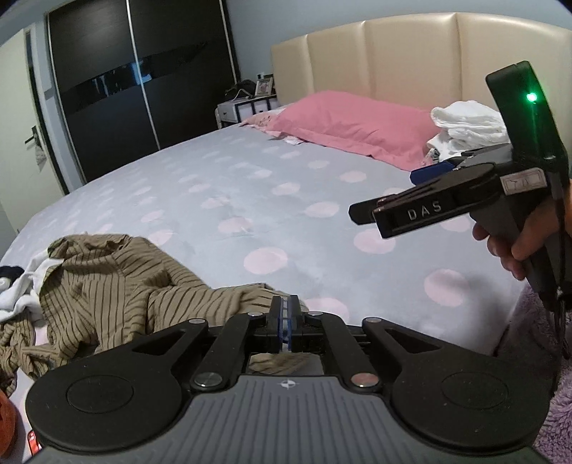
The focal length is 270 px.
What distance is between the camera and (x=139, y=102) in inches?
75.09

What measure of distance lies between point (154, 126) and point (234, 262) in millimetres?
2264

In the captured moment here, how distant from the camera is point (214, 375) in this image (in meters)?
0.06

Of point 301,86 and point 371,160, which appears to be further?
point 301,86

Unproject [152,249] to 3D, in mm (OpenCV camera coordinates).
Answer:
(-238, 18, 423)

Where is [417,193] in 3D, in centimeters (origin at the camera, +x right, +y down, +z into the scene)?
(7.7, -2.7, 14.4)

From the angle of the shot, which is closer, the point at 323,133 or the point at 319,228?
the point at 319,228

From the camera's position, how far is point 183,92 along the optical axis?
2.08 m

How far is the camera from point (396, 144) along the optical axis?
28.00 inches

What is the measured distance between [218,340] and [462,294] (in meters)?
0.34

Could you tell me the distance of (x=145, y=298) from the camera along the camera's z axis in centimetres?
28.1

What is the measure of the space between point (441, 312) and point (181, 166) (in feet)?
3.34

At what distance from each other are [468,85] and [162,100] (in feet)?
7.74

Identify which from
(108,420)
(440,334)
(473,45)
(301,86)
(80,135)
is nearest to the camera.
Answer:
(108,420)

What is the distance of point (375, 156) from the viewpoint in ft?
2.44

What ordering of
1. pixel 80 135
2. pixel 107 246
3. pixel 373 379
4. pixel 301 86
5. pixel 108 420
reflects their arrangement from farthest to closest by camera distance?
pixel 80 135 > pixel 301 86 > pixel 107 246 > pixel 373 379 > pixel 108 420

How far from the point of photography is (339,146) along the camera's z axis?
0.86 meters

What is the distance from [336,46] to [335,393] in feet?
4.78

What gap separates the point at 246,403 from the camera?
0.05 metres

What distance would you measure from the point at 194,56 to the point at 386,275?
102.25 inches

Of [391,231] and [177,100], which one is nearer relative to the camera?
[391,231]

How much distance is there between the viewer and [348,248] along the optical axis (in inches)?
16.67

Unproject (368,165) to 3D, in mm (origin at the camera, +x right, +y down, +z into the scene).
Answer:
(224, -205, 708)
